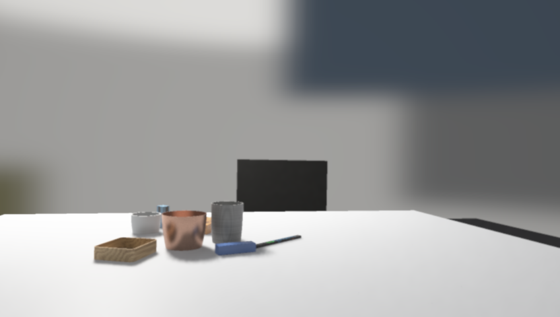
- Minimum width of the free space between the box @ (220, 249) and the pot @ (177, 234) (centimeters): 5.5 cm
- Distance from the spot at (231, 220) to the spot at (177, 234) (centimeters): 13.8 cm
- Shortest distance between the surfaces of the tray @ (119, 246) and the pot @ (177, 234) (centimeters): 2.2 cm
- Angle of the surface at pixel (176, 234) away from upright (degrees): 8 degrees
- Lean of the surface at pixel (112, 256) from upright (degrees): 0 degrees
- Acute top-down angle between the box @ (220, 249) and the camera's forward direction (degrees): 62 degrees
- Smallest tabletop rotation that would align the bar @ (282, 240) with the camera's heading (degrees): 41 degrees
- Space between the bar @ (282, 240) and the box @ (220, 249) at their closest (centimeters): 0.7 cm
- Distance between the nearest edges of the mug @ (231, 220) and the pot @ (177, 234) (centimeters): 1.9 cm
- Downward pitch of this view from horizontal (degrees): 0 degrees
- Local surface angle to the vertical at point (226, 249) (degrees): 0 degrees
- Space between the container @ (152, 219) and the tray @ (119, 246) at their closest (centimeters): 15.9 cm
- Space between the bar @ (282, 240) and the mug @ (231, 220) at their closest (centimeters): 5.6 cm
